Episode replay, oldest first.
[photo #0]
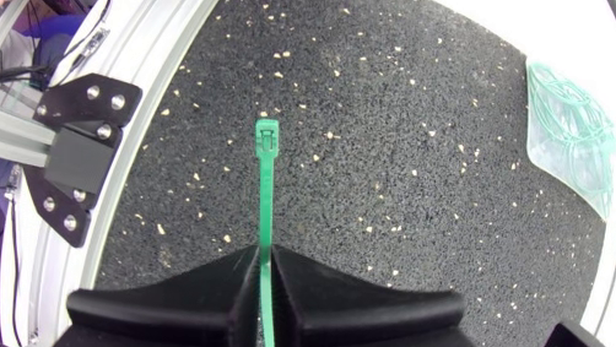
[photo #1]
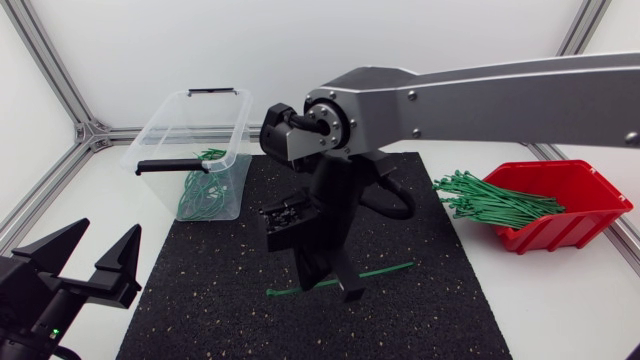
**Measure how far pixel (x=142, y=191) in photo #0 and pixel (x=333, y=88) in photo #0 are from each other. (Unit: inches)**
7.5

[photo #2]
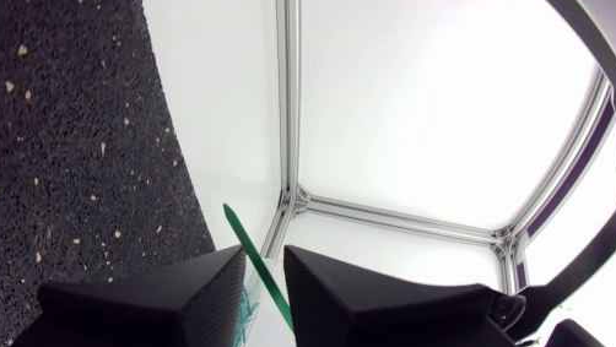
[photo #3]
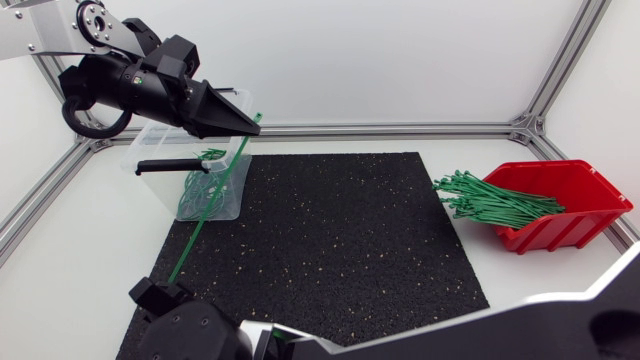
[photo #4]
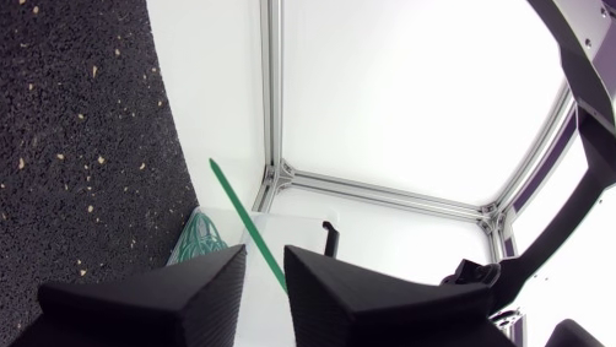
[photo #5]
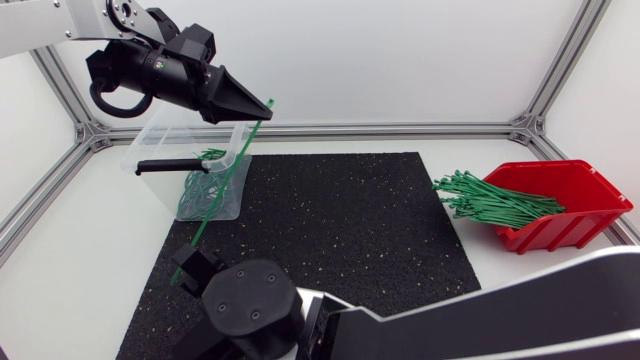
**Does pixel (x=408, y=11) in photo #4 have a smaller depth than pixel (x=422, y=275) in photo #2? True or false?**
True.

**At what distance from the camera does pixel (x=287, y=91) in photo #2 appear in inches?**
22.5

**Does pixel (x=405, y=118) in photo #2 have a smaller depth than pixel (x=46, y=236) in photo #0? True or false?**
False.

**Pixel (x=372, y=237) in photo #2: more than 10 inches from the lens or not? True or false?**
True.

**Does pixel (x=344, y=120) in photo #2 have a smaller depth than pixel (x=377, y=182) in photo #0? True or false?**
False.

